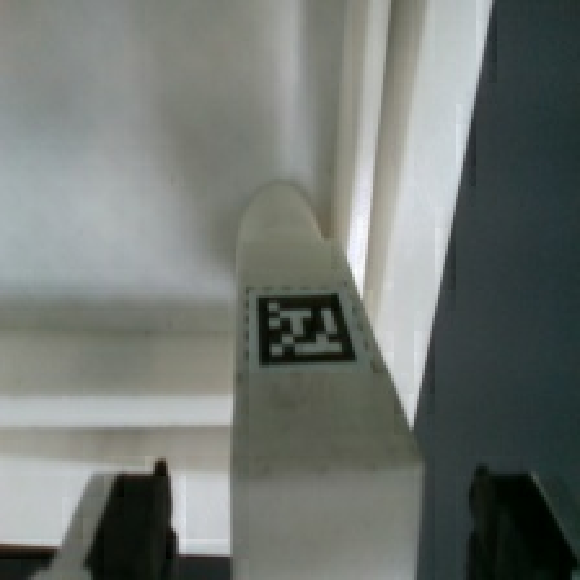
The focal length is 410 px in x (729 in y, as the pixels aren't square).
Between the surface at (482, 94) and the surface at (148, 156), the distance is 12.7 centimeters.
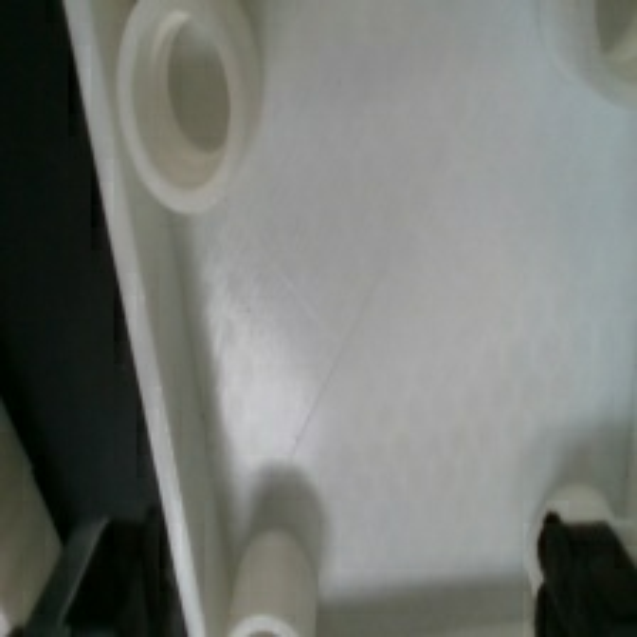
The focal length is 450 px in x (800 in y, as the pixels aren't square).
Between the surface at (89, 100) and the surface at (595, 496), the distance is 18.1 centimeters.
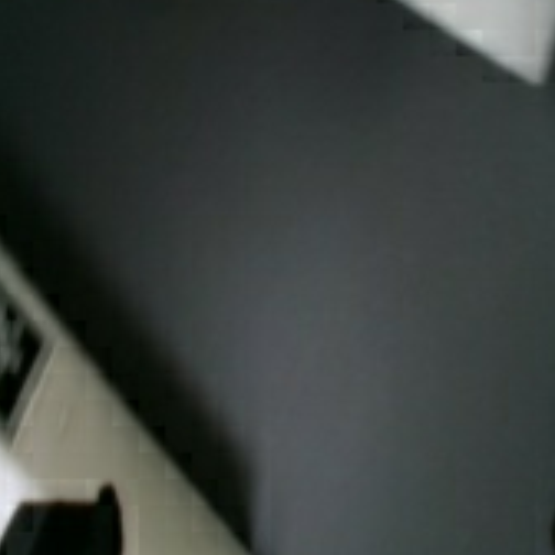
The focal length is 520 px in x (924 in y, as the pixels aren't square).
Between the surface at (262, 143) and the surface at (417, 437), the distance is 7.0 centimeters.
